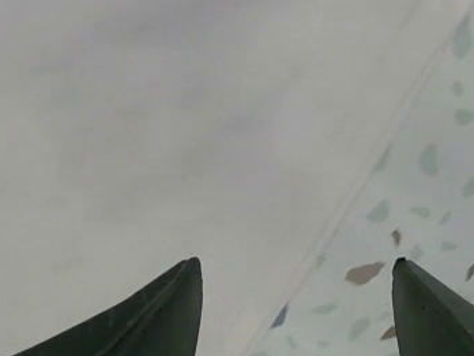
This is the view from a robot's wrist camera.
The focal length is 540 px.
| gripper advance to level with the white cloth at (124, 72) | 4.3 inches |
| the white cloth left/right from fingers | left 2.9 inches |
